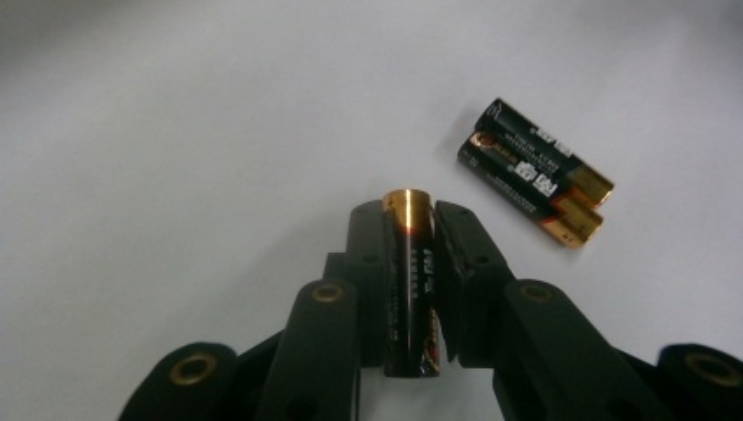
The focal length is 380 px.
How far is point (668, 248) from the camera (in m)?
0.137
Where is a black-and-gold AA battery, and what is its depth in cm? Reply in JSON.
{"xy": [410, 356], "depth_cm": 8.4}
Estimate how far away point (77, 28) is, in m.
0.135
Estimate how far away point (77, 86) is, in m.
0.126
